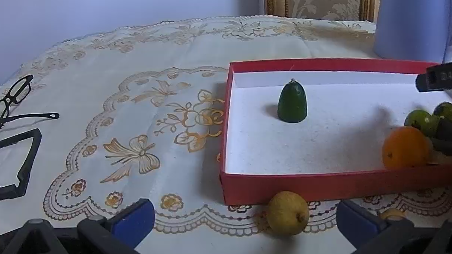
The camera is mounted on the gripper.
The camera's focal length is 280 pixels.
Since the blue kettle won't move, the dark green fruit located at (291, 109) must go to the right in the image to meet it.
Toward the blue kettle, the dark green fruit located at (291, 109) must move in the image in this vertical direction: up.
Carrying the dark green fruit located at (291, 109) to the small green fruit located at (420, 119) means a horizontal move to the right in the frame.
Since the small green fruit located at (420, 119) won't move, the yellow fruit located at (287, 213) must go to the right in the image to meet it.
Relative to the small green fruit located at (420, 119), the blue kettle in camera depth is farther.
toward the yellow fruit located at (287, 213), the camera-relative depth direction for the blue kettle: closer
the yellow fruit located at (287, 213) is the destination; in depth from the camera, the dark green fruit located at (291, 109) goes closer
